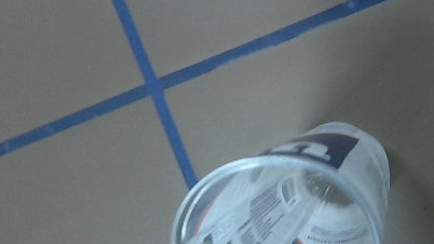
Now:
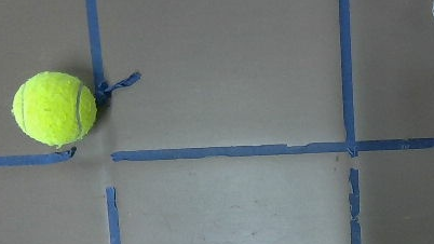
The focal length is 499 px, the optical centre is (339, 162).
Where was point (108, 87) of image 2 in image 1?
out of view
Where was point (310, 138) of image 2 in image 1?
out of view
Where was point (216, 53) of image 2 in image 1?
out of view
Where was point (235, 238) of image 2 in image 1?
out of view
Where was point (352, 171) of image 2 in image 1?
out of view
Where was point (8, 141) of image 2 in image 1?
out of view
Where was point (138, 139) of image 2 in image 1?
out of view
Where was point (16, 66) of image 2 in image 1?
out of view
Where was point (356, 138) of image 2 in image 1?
out of view
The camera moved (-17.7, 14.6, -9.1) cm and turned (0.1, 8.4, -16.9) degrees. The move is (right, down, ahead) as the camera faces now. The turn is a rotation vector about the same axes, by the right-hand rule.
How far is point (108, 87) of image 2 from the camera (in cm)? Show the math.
In image 1: out of view, so can't triangulate
Depth ≈ 48.2 cm
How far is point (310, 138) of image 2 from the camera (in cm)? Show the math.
In image 1: out of view, so can't triangulate
Depth ≈ 48.8 cm
